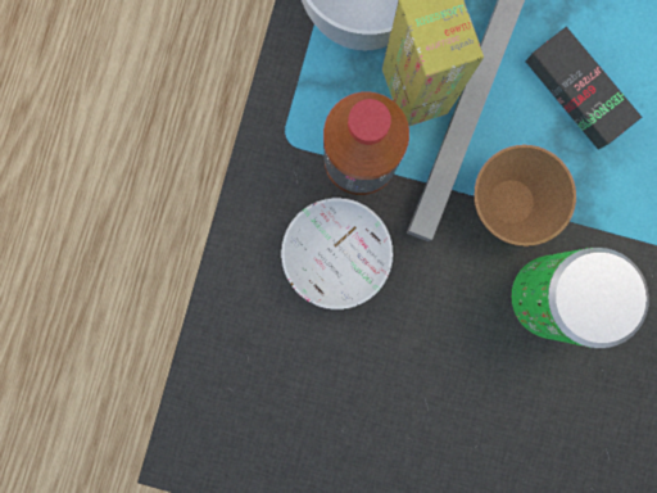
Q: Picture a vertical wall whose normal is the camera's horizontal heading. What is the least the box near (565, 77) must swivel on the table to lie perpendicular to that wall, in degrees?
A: roughly 37 degrees
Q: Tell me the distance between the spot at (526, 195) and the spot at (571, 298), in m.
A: roughly 0.141 meters
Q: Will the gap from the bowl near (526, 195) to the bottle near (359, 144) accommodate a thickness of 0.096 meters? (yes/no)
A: no
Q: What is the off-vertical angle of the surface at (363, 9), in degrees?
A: roughly 90 degrees
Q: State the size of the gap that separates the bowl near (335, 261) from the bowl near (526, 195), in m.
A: roughly 0.077 meters
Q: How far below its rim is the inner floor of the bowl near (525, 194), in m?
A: roughly 0.042 meters
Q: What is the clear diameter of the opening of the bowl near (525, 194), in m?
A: roughly 0.081 meters
